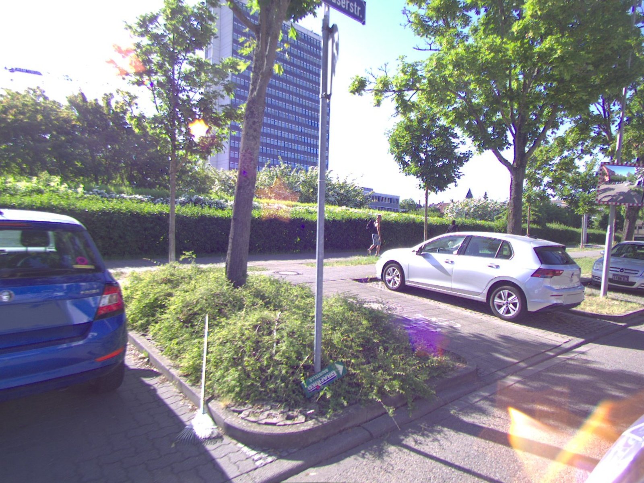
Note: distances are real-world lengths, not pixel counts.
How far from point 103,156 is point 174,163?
61.1 ft

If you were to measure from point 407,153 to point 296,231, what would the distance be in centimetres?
532

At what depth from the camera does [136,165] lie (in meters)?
25.7

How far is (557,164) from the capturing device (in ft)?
59.6

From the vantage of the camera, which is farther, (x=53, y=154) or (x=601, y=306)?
(x=53, y=154)

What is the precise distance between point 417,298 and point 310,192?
1156 inches

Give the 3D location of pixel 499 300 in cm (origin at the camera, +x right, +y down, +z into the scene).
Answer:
(318, 102, 723)

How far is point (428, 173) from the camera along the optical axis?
15.7 metres

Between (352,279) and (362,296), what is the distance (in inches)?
71.0

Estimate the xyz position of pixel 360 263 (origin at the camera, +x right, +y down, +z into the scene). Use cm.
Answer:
(124, 69, 1303)

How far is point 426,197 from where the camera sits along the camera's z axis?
15.7 meters

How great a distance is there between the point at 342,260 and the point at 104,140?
1776 cm

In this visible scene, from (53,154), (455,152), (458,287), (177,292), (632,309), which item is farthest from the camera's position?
(53,154)

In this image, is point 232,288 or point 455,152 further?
point 455,152

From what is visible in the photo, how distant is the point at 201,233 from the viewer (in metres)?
13.3

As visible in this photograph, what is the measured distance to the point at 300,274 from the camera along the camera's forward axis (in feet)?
33.2

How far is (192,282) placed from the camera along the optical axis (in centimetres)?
517

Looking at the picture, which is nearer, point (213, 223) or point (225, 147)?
point (225, 147)

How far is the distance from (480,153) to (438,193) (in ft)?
18.1

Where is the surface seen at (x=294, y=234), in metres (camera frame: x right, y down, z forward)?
(-1.14, -0.26, 16.13)

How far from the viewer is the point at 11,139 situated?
20103 mm

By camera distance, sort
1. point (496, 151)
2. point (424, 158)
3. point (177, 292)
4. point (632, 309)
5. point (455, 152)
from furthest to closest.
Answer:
point (424, 158) → point (455, 152) → point (496, 151) → point (632, 309) → point (177, 292)

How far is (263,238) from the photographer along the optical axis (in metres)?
15.1
